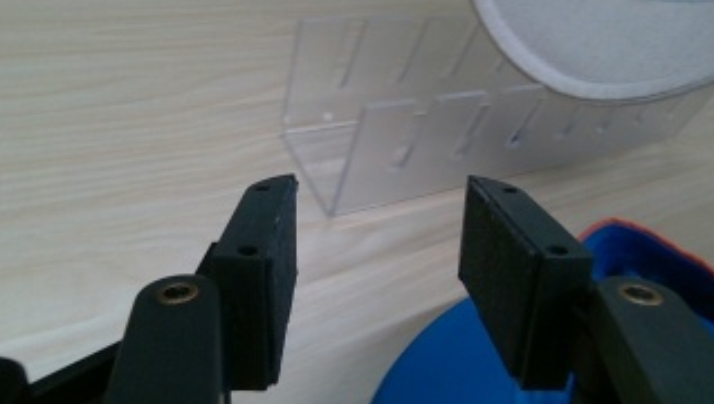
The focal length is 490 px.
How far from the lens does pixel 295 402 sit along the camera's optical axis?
17.5cm

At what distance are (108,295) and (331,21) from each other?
15.5 centimetres

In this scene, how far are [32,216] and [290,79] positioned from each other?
13.1 cm

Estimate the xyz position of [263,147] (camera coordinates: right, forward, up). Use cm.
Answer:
(-5.0, 26.3, 2.9)

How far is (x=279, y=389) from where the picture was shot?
17.7 centimetres

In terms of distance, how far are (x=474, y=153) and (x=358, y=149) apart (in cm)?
7.7

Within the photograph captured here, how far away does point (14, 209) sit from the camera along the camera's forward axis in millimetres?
200

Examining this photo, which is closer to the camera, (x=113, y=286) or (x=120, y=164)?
(x=113, y=286)

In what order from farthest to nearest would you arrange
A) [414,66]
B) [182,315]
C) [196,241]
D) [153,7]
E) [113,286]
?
[153,7], [414,66], [196,241], [113,286], [182,315]

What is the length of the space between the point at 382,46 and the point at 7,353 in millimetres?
213

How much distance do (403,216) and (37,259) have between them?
163 millimetres

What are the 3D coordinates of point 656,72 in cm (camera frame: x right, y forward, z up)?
(12.9, 21.2, 5.5)

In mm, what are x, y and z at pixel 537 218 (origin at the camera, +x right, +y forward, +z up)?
(34, 91, -3)

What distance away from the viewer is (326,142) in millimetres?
275

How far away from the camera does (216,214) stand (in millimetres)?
224

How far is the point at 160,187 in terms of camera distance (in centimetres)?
22.7

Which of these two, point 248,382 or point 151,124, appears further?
point 151,124

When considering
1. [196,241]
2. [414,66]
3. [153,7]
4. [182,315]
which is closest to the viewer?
[182,315]

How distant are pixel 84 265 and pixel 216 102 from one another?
0.124 metres

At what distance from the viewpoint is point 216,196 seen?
23.1 cm

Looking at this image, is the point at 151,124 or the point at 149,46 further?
the point at 149,46

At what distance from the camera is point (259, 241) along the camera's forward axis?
8.3cm

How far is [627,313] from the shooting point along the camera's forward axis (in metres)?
0.068
